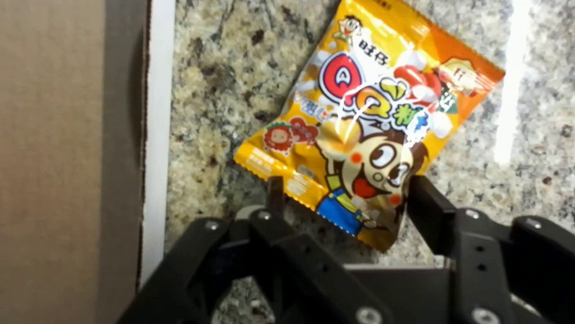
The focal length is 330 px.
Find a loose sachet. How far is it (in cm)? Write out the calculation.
Pixel: (359, 122)
Edges: (307, 208), (430, 22)
Span in pixels = sqrt((430 - 307)^2 + (208 - 22)^2) = 223 px
True span ≈ 10.0 cm
Distance from the camera = focal length * true span / span in pixels = 330 * 10.0 / 223 = 14.8 cm
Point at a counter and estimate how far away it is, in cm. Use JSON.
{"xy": [219, 81], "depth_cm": 17.6}
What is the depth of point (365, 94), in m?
0.148
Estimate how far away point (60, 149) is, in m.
0.175
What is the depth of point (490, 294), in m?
0.076
